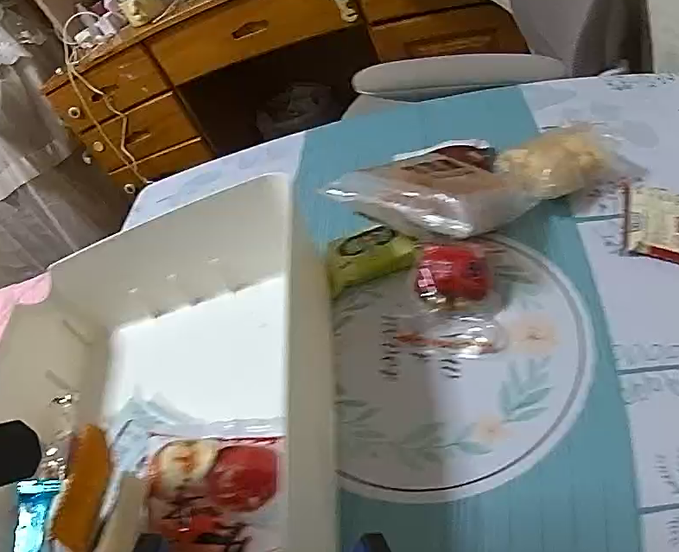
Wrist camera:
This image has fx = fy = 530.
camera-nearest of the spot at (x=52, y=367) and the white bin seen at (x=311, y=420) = the white bin seen at (x=311, y=420)
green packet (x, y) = (x=367, y=256)
